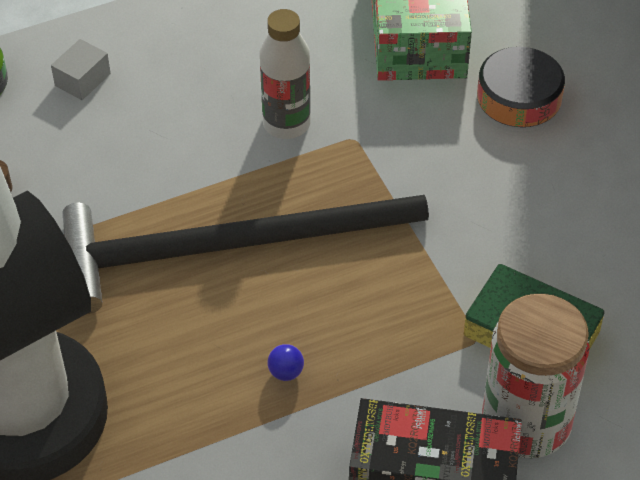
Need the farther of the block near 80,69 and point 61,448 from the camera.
block near 80,69
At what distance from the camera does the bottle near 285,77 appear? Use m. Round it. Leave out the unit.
1.5
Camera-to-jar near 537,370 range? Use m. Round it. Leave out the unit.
1.2
